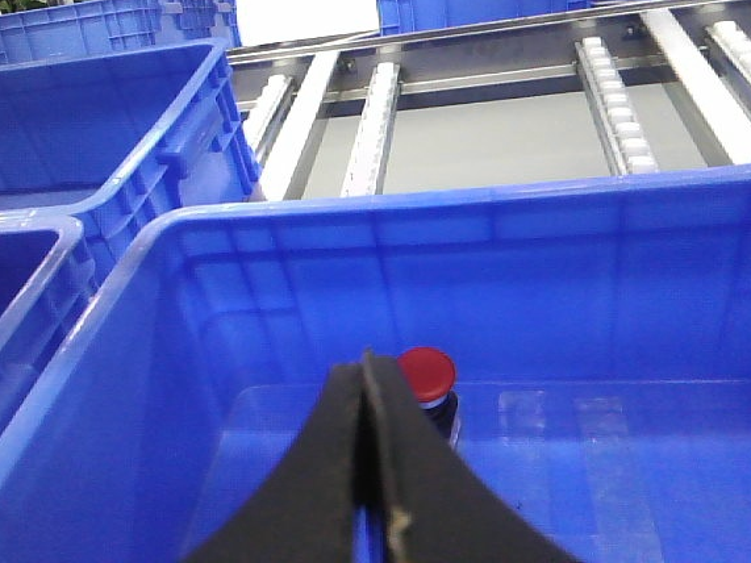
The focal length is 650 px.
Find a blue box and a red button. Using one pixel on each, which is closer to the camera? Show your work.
Blue box: at (8, 333), depth ≈ 34.5 cm
Red button: at (426, 366), depth ≈ 38.5 cm
Compare the depths: 34.5 < 38.5
Answer: blue box
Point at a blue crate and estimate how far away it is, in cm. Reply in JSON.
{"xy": [132, 23], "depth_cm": 145.4}
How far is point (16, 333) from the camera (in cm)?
34.9
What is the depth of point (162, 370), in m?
0.392
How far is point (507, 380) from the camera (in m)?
0.456
